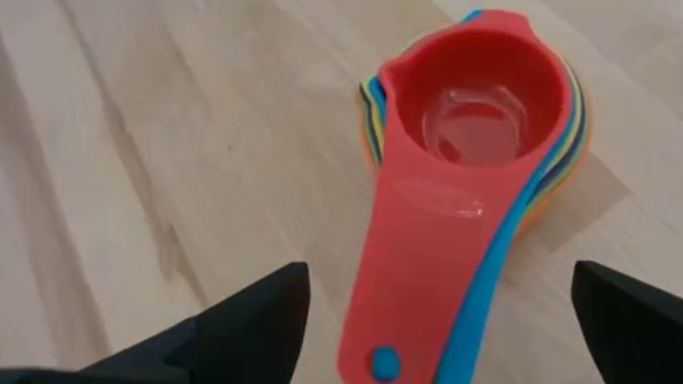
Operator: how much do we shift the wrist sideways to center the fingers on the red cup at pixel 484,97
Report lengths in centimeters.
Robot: Maybe 2.3 cm to the right.
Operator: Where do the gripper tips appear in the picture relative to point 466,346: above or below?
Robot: The gripper tips appear above point 466,346 in the picture.
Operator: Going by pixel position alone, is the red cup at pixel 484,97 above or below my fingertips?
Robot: The red cup at pixel 484,97 appears above the fingertips in the 2D image.
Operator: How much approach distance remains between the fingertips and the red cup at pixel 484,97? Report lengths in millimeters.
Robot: About 79 mm.
